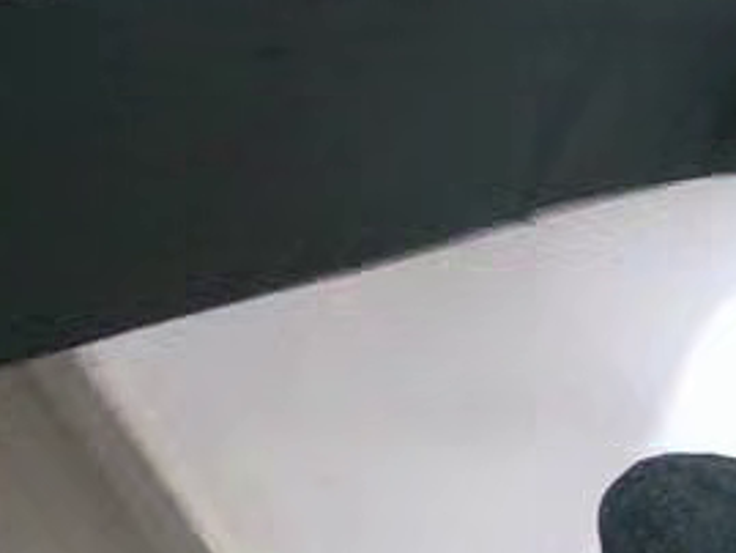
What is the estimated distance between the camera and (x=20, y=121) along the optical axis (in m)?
0.20

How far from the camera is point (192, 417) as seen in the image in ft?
2.84

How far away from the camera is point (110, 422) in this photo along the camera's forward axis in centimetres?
91.9

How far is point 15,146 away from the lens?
20.6cm

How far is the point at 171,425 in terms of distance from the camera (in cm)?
88.2

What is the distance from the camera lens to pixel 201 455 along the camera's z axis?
869 mm

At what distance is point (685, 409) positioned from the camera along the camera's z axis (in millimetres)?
608
